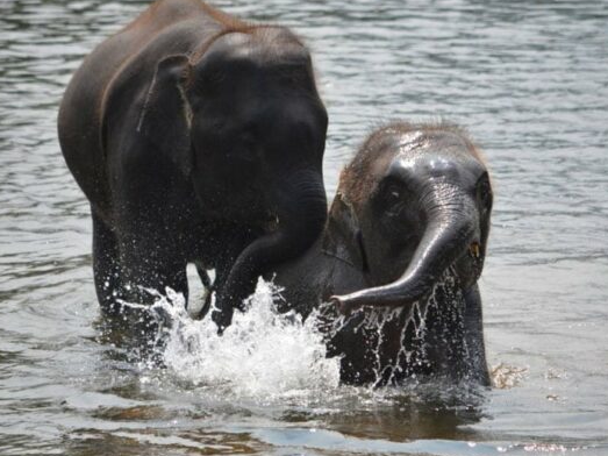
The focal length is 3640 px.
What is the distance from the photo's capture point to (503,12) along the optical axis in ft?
137

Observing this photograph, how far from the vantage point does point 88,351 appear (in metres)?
17.3

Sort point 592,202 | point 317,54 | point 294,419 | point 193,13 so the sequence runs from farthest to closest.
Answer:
point 317,54 > point 592,202 > point 193,13 > point 294,419

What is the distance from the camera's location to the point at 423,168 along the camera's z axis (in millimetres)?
13295

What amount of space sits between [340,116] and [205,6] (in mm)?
11058

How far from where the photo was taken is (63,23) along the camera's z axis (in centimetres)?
4033

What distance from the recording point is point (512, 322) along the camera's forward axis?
59.5 ft

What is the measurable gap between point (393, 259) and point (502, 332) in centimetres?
416

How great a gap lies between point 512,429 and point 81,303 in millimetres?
6384

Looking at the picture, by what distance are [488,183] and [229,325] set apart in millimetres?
2967

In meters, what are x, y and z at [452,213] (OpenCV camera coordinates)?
(0.52, -0.05, 12.63)

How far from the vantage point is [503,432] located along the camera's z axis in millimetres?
13606

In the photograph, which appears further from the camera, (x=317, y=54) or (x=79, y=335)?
(x=317, y=54)

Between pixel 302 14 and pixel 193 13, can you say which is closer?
pixel 193 13

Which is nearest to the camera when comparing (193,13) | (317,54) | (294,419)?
(294,419)

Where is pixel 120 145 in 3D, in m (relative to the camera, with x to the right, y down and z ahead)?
(-0.87, -0.39, 17.18)

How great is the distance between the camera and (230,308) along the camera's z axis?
1614 centimetres

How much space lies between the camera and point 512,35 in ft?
126

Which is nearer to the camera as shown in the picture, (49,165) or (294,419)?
(294,419)

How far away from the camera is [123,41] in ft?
62.0

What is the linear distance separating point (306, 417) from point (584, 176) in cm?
1090

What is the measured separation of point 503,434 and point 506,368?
8.89 ft

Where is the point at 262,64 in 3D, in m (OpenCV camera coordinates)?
(-0.18, -0.72, 16.06)
